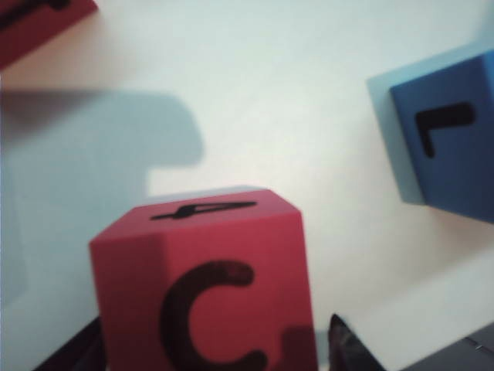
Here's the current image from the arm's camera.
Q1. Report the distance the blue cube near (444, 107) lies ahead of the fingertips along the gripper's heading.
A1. Around 4.3 centimeters

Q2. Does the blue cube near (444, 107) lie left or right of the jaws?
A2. Right

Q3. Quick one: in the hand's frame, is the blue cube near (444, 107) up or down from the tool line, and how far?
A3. Up 4.8 centimeters

